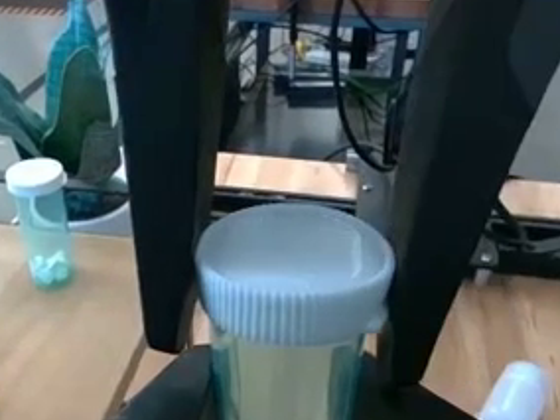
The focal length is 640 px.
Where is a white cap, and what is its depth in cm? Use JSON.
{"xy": [296, 265], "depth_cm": 8.8}
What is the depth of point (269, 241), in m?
0.093
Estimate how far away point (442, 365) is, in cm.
48.8
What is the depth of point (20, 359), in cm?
28.3
